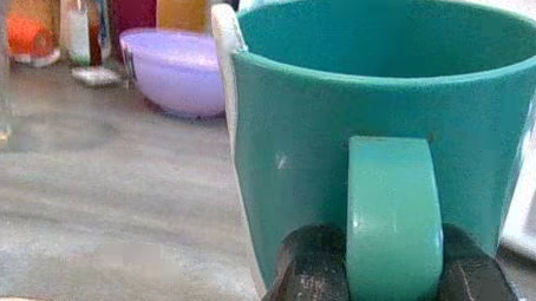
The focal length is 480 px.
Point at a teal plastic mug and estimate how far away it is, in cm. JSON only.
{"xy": [381, 110], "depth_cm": 8.7}
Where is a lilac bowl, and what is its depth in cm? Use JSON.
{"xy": [171, 65], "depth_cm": 42.8}
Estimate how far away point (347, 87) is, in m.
0.09
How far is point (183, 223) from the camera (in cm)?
31.5
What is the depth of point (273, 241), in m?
0.12
